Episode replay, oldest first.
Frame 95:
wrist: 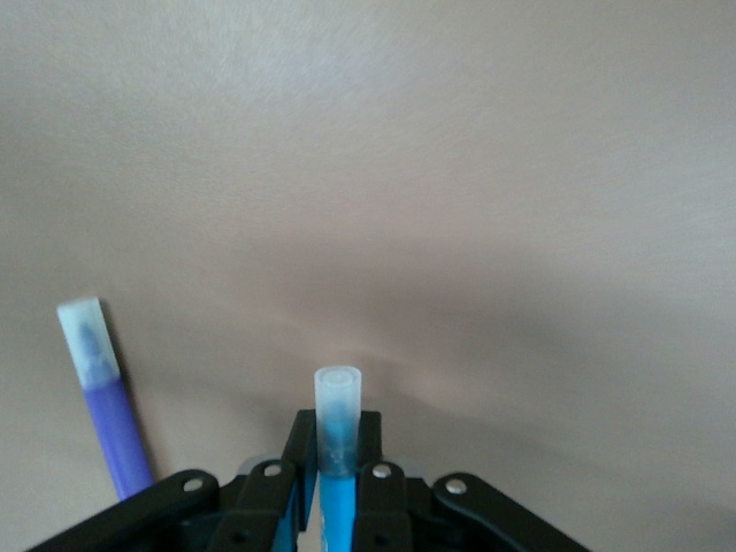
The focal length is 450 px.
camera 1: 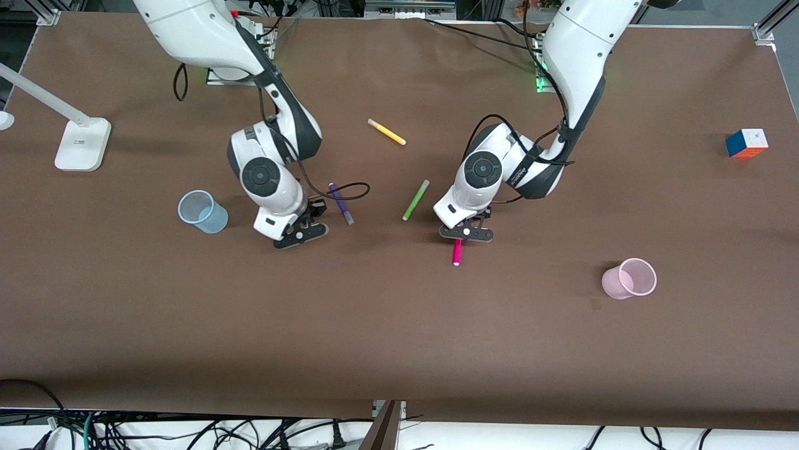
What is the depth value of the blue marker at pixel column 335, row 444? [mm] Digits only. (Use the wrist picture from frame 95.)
143

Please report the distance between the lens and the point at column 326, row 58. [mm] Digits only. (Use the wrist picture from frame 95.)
165

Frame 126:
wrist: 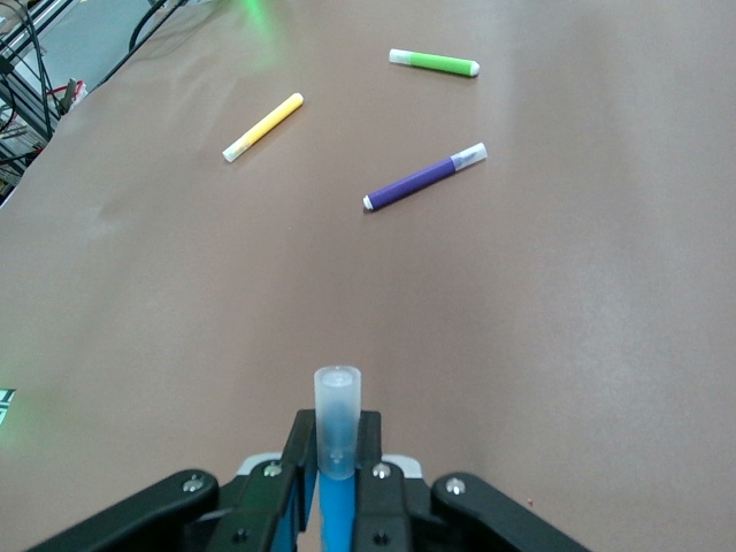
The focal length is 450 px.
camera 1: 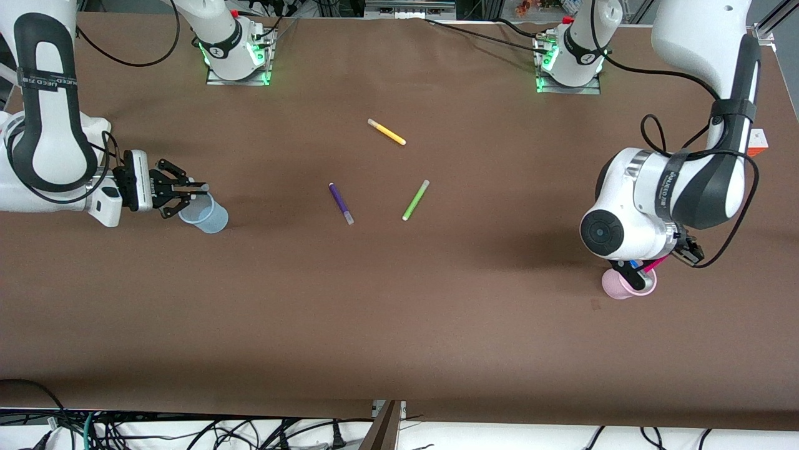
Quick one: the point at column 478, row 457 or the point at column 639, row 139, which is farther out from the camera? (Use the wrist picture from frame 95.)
point at column 478, row 457

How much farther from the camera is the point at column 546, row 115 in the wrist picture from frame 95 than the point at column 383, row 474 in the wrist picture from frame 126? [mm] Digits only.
51

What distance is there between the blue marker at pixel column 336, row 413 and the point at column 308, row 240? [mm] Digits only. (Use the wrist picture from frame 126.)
328

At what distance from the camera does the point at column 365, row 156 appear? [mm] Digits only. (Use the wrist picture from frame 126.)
500

